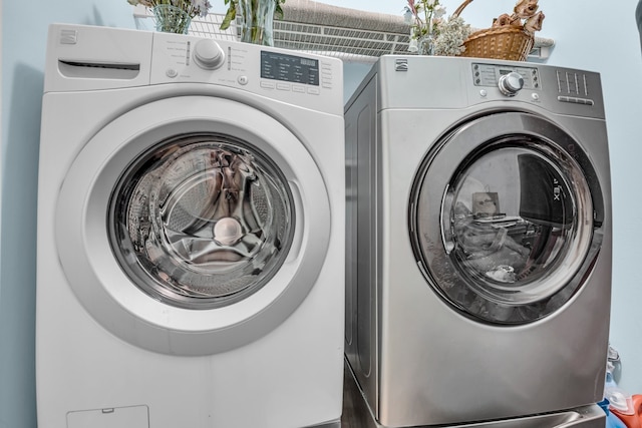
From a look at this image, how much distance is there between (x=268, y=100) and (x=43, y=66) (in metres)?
0.53

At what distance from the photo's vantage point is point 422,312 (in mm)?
755

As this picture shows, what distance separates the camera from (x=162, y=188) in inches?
29.1

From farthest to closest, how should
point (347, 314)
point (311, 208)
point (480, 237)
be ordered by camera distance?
point (347, 314) → point (480, 237) → point (311, 208)

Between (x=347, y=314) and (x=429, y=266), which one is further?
(x=347, y=314)

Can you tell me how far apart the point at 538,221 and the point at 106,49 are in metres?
1.08

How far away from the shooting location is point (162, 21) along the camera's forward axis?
2.86 ft

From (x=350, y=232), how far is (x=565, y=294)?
1.96 feet

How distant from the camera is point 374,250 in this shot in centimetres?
82

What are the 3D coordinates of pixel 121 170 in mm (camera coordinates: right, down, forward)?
(-399, -86, 640)

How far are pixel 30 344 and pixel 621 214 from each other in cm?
190

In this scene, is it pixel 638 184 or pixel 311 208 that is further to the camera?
pixel 638 184

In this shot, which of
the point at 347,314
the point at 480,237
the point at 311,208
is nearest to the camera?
the point at 311,208

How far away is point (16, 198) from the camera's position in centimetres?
66

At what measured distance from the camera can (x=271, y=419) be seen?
2.26 feet

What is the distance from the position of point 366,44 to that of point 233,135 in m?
1.07

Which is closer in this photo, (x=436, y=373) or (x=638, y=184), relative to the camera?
(x=436, y=373)

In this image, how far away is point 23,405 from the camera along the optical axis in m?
0.67

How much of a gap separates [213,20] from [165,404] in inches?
55.8

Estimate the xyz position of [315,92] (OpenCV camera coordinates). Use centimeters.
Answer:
(-1, -27, 72)

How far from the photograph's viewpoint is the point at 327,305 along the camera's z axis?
704 mm

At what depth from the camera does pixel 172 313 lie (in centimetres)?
64

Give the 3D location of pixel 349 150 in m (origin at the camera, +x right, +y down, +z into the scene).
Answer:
(0.10, -0.21, 1.07)
